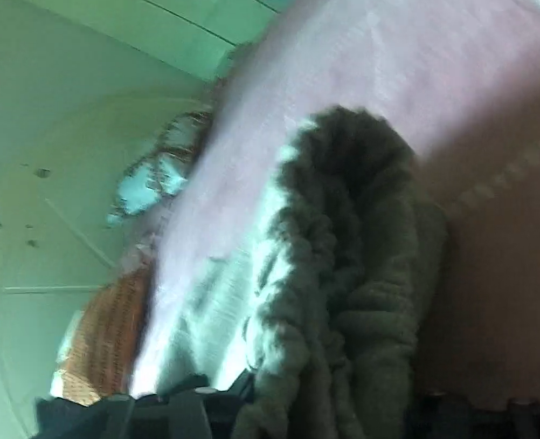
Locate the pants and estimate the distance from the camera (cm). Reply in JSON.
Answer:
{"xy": [347, 259], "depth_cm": 13.3}

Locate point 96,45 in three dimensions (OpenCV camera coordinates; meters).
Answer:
(-0.931, -0.940, 1.854)

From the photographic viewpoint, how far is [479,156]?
178 millimetres

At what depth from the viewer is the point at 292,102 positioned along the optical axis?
519 millimetres

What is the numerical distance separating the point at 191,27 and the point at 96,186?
958 millimetres

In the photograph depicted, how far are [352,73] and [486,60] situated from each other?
19.2 centimetres

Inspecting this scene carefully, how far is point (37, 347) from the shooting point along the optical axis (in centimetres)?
110.2

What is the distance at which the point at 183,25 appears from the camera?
1866 mm

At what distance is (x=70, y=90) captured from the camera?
1635mm

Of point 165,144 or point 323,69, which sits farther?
point 165,144

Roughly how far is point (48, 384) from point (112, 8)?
5.793ft

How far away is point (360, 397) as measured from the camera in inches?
4.04

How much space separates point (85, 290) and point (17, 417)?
495 mm

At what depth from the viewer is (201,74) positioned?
6.869 feet

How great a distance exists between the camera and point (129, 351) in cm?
80.8

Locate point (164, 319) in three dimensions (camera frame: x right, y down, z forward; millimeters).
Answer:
(-191, 171, 688)

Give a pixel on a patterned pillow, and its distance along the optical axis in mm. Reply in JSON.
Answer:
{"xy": [153, 178], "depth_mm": 1130}

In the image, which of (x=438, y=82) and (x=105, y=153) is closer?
(x=438, y=82)

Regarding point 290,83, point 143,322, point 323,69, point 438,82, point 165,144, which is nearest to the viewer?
point 438,82
